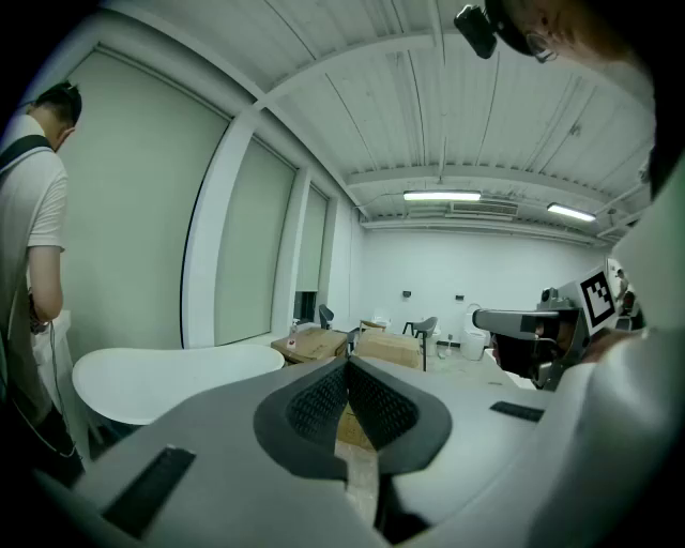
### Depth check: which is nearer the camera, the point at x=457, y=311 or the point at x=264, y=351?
the point at x=264, y=351

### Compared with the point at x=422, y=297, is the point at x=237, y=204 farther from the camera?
no

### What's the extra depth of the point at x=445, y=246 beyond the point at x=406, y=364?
208 cm

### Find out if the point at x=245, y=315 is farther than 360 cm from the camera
no

